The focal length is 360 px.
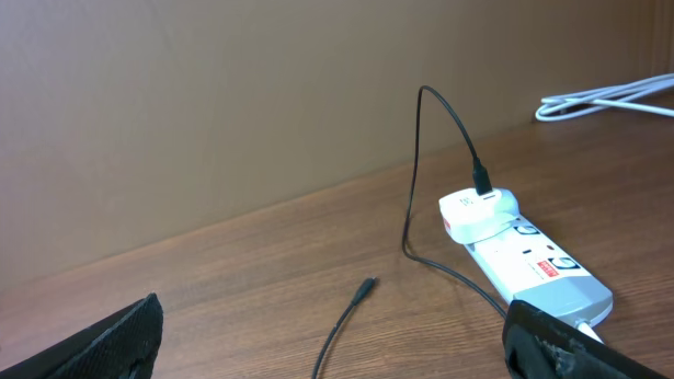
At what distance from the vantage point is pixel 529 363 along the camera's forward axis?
84mm

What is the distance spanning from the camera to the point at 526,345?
0.085 m

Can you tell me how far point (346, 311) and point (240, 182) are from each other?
355mm

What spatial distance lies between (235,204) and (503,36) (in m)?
0.522

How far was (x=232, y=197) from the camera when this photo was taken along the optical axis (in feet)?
2.110

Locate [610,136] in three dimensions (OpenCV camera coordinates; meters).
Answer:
(0.368, -0.071, 0.476)

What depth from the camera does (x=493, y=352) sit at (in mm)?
270

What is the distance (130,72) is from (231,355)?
17.76 inches

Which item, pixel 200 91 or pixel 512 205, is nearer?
pixel 512 205

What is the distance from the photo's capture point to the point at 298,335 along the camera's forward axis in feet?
1.153

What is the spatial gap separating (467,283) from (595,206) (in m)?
0.165

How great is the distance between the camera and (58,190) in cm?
63.0

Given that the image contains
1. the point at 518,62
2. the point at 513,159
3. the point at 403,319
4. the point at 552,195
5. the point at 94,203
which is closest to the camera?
the point at 403,319

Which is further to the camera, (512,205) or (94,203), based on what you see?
(94,203)

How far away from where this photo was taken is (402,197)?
0.520m

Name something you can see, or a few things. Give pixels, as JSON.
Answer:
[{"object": "thin black charger cable", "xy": [412, 187]}]

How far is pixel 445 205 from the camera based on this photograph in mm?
381

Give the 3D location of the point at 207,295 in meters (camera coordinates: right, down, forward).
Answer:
(-0.171, 0.140, 0.467)
